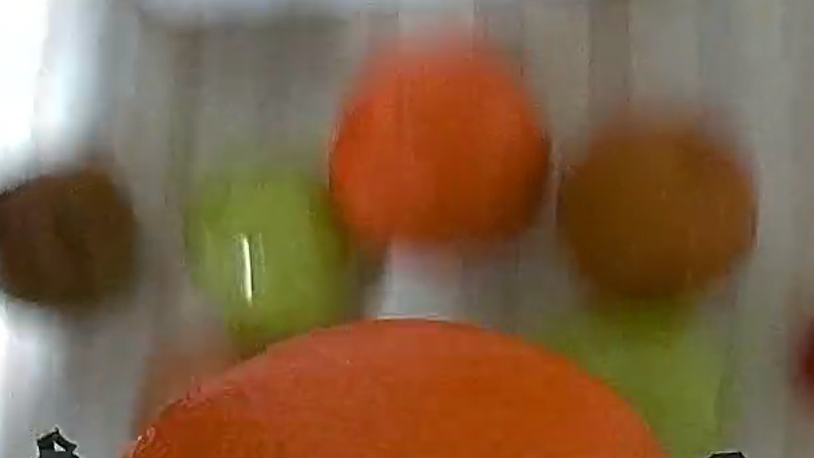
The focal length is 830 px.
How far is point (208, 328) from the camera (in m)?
0.30
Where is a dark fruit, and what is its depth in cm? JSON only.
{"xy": [54, 231], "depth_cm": 27.4}
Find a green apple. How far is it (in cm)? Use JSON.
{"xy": [268, 249], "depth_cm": 24.6}
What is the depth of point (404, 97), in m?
0.23
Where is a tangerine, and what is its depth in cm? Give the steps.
Position in the image: (438, 143)
Edges: (331, 141), (550, 141)
Span in the image = 550 - 331 = 219 px
Actual span ~ 6.3 cm
Distance = focal length * actual span / span in the image = 830 * 6.3 / 219 = 23.9 cm
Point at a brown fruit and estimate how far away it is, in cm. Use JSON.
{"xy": [655, 205], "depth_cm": 19.9}
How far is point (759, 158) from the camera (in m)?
0.23
